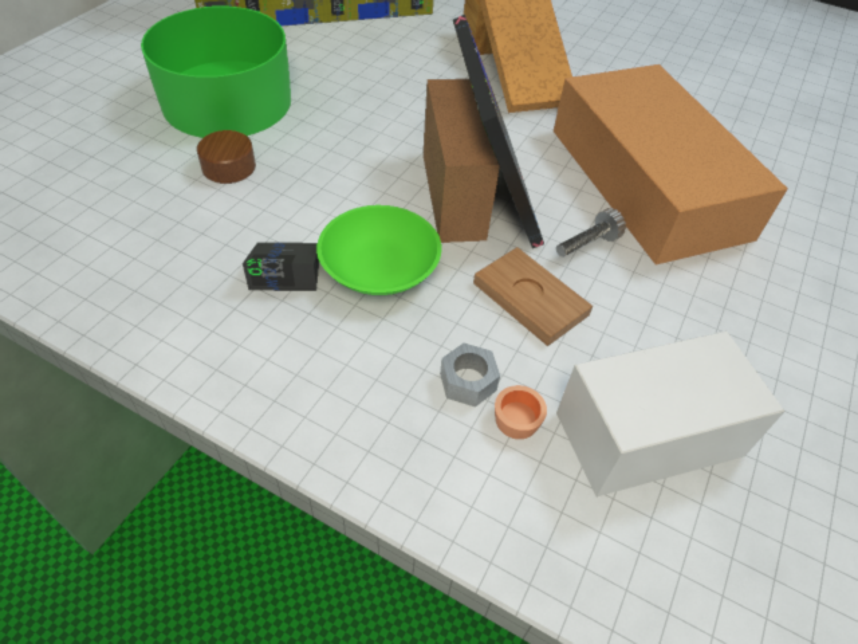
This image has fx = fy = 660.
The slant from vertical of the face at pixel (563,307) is 90 deg.
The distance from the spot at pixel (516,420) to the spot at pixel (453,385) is 1.7 in.
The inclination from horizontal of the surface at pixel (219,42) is 88 deg.
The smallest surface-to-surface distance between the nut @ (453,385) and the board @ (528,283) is 1.6 in.
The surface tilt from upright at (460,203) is 0 deg.
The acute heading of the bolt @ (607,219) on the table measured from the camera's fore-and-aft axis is 50 deg.
